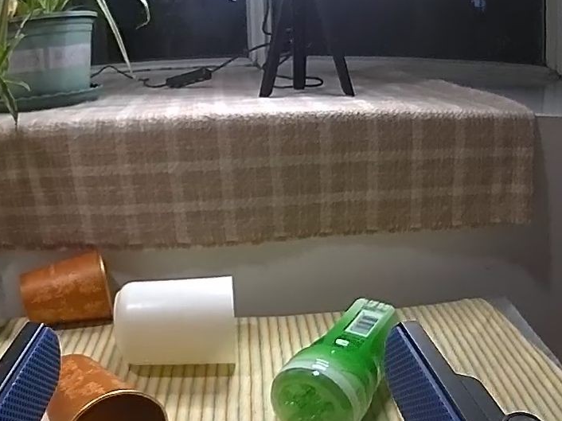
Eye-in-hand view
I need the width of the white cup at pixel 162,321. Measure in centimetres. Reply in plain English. About 9.4 cm, judging by the image.
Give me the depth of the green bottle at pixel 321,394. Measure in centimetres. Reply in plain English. It's about 28.7 cm away.
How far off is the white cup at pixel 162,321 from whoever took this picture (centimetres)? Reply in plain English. Estimated at 36.6 cm.
